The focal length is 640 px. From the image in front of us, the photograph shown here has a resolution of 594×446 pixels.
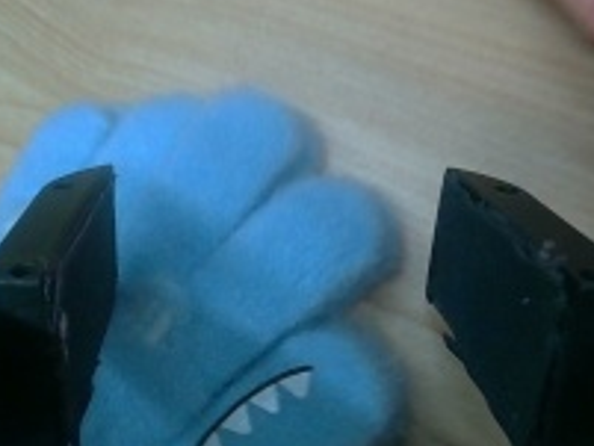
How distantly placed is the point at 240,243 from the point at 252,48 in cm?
5.5

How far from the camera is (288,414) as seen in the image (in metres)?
0.10

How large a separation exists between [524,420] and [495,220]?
2.3cm

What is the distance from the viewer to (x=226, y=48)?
0.15 m

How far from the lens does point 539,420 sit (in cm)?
7.4

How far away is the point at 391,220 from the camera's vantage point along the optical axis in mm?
122

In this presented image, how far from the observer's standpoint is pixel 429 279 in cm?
11.4

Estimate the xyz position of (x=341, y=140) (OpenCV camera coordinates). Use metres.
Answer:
(0.009, -0.017, 0.132)

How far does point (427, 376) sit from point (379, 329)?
11 mm

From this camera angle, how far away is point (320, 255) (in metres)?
0.11

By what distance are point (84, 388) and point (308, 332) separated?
0.04 m

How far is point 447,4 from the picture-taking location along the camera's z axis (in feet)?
0.46

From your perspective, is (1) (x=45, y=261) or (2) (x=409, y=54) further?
(2) (x=409, y=54)

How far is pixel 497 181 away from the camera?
92mm

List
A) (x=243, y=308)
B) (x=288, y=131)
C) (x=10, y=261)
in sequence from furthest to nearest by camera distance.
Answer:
1. (x=288, y=131)
2. (x=243, y=308)
3. (x=10, y=261)

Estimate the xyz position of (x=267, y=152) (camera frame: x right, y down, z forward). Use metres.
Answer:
(-0.006, -0.014, 0.122)

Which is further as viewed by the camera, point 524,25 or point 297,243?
point 524,25

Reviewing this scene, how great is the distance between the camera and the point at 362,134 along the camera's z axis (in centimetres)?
13.2

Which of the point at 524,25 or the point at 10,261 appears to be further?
the point at 524,25

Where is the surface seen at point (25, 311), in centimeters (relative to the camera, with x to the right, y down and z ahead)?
(-2.8, 0.9, 6.3)

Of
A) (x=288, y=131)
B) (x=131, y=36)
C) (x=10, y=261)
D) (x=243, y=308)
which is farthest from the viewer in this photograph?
(x=131, y=36)

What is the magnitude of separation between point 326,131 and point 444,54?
0.096 ft

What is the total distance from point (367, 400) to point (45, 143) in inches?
3.05
